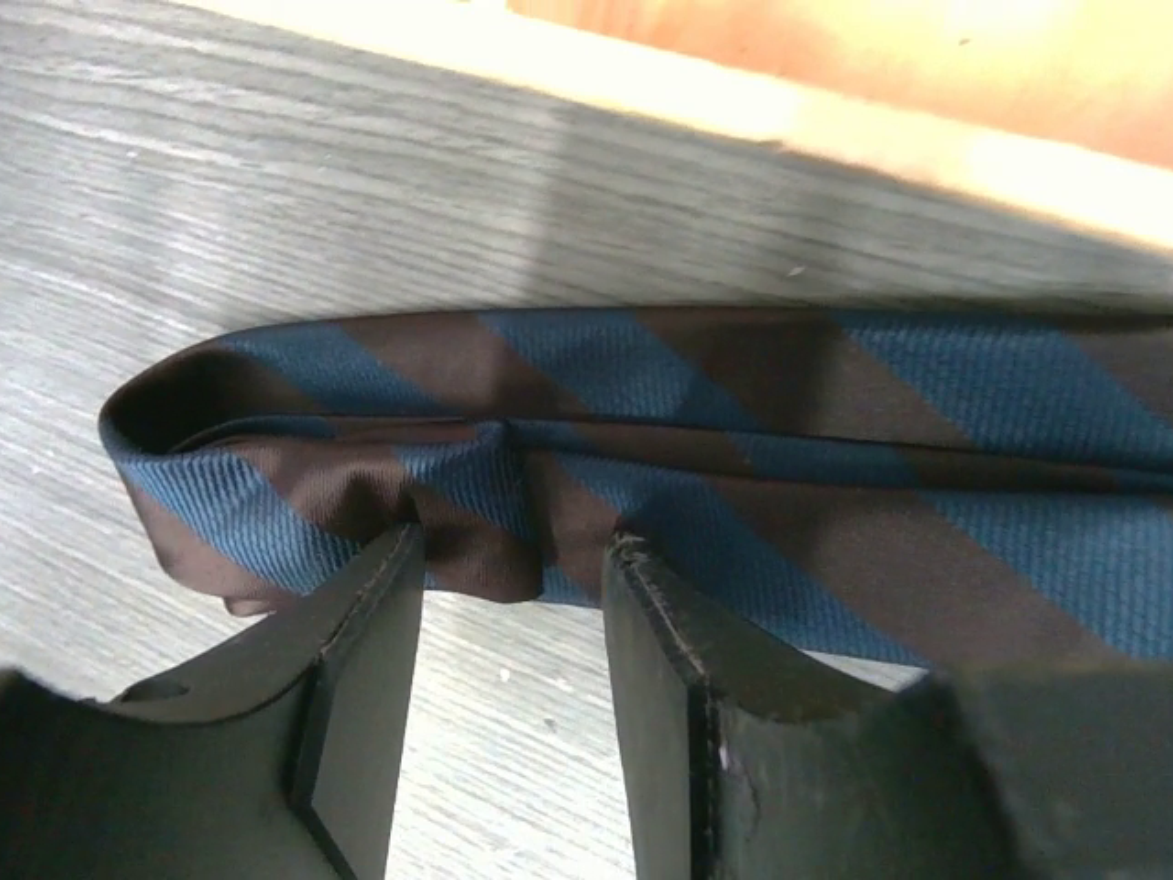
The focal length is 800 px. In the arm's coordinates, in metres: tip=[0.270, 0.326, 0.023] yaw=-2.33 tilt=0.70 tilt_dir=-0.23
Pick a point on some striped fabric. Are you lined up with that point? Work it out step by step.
Striped fabric: at (946, 486)
Spot straight below the gripper: (507, 545)
Gap right in the picture ≈ 0.071 m
Gap up in the picture ≈ 0.019 m
Picture right, in the arm's axes = (cos(yaw), sin(yaw)) = (cos(-2.33), sin(-2.33)) = (-0.688, -0.725)
Picture up, in the arm's axes = (-sin(yaw), cos(yaw)) = (0.725, -0.688)
Move = gap right * picture right + gap up * picture up = 0.071 * (-0.688, -0.725) + 0.019 * (0.725, -0.688) = (-0.035, -0.065) m
Target = tip + move = (0.270, 0.326) + (-0.035, -0.065) = (0.235, 0.261) m
Distance to move = sqrt((-0.035)^2 + (-0.065)^2) = 0.074 m
Lined up (within 0.02 m)? 0.074 >= 0.02, so no
